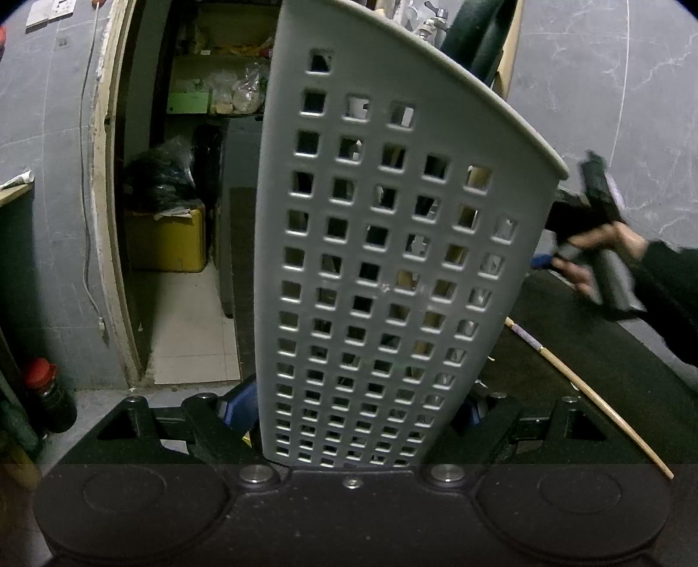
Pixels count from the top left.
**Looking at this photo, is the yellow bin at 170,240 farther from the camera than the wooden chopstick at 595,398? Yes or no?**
yes

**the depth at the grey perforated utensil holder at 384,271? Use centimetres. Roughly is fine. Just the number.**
8

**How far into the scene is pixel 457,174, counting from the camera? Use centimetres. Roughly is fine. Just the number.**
7

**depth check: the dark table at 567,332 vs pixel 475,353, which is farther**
dark table at 567,332

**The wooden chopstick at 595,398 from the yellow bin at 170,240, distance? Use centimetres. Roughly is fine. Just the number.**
181

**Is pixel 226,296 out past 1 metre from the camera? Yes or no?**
yes

